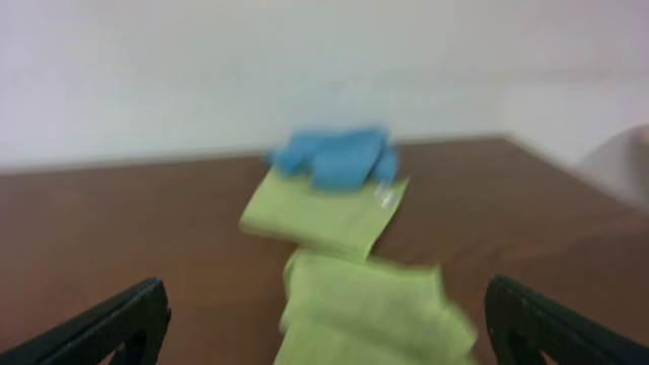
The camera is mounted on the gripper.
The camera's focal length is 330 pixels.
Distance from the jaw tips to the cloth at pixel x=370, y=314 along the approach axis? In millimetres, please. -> 136 mm
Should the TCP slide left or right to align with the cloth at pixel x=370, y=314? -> Right
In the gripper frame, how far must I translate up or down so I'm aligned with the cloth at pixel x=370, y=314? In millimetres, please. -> Down: 149 mm
